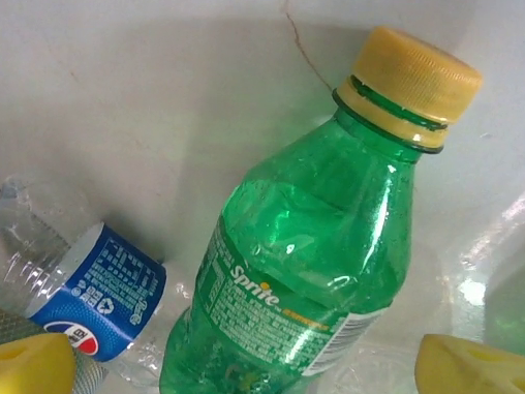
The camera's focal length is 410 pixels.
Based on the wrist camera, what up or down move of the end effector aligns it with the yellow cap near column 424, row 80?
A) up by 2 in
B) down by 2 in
A) up by 2 in
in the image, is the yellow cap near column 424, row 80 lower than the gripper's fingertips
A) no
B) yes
A) no
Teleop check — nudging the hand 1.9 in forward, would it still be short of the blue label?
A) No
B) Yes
B) Yes
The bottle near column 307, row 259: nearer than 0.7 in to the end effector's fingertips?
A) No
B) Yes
A) No
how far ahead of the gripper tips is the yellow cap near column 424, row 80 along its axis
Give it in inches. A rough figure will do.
1 in.
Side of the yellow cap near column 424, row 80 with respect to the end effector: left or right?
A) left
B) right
B) right
